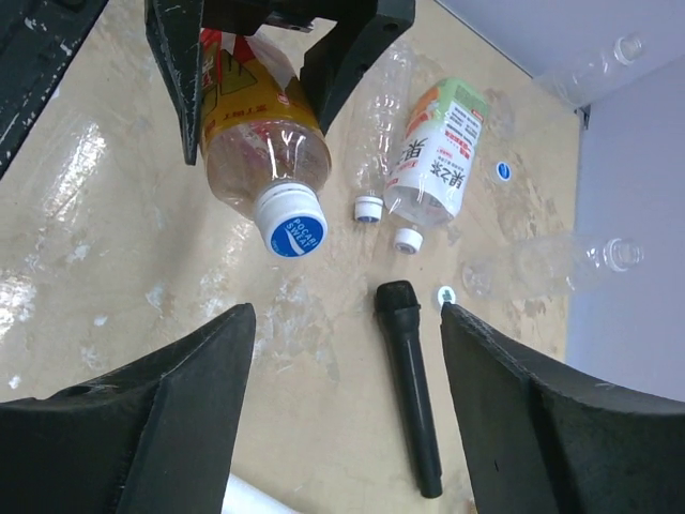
Q1. Does the gripper undershoot the blue label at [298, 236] with its fingertips when it advances 3 cm in its pointing direction? True or false?
A1. true

Q2. Is the end effector's horizontal position to the left of the white tube? True or false?
A2. false

Q3. to line up with the blue label, should the gripper go left or right?
A3. left

Q4. Relative to the photo, should the white tube be pushed down or up so it arrives at the blue label?
A4. up

Q5. hey, quick one: if someone slid the white tube over to the blue label, would it be getting closer to the camera or farther from it?
A5. closer

